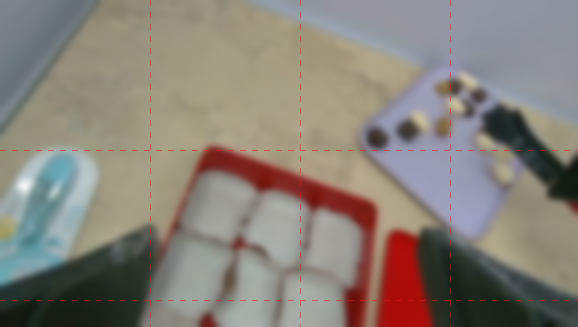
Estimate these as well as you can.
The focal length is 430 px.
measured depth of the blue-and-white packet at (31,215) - 16.2 inches
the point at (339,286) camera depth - 17.7 inches
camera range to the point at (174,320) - 15.5 inches
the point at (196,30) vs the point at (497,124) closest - the point at (497,124)
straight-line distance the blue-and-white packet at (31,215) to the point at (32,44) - 9.6 inches
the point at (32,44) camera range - 21.2 inches
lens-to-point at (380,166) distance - 22.7 inches
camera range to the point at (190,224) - 17.6 inches
